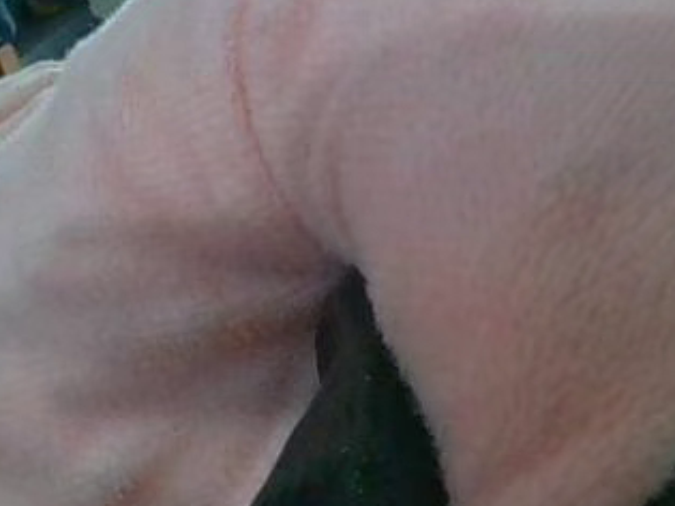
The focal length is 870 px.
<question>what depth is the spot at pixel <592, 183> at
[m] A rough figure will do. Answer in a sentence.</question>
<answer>The distance from the camera to the spot at pixel <592, 183> comes out to 0.06 metres.</answer>
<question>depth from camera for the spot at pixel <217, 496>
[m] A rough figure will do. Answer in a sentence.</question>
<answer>The distance between the lens and the spot at pixel <217, 496> is 0.10 metres.</answer>
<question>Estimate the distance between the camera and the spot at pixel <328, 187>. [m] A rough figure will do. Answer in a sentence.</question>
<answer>In this image, the depth of the spot at pixel <328, 187> is roughly 0.08 metres.</answer>
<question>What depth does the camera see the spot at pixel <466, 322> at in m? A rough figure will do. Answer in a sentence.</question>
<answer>The range from the camera to the spot at pixel <466, 322> is 0.06 metres.</answer>
